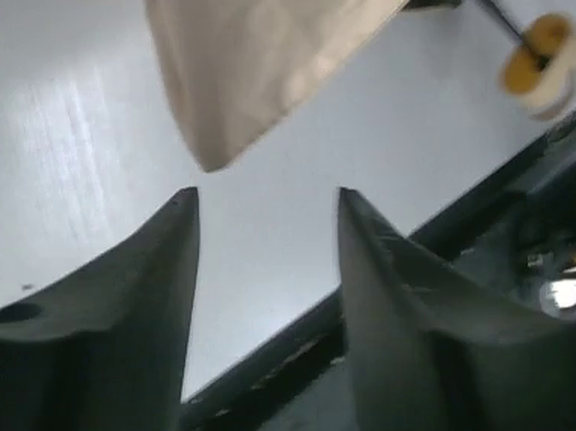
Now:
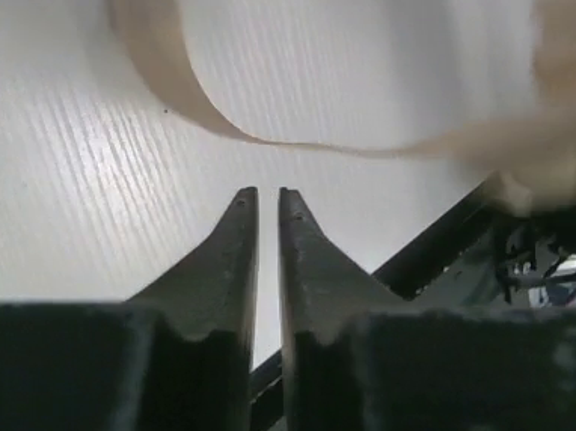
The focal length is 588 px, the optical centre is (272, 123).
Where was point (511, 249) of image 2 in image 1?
[526, 239]
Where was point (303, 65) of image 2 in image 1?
hidden
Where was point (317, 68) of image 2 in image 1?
hidden
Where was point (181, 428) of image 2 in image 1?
on the gripper
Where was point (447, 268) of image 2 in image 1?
[466, 251]
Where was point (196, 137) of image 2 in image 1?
hidden
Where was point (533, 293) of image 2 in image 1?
[546, 291]
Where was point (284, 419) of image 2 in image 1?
on the gripper
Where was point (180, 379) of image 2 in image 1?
on the gripper
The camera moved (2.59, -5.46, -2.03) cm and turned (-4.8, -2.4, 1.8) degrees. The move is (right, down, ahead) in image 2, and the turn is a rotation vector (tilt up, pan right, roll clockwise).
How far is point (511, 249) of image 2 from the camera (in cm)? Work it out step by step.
Same point in image 1: (526, 239)
Lens distortion: small
Without the rotation = (526, 239) rotated by (4.8, 2.4, -1.8) degrees = (555, 182)
Parallax in y = 182 − 249 = -67 px
Pixels from centre = 182 − 123 = 59 px
Depth = (focal length × move down − pixels from centre × move ahead) ÷ parallax = (588 × (-5.46) − 59 × (-2.03)) ÷ (-67) = (-3210.48 − (-119.77)) ÷ (-67) = -3090.71 ÷ (-67) = 46.1 cm
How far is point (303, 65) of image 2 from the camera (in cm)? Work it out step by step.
Same point in image 1: hidden, so can't triangulate
Estimated depth ≈ 31.1 cm
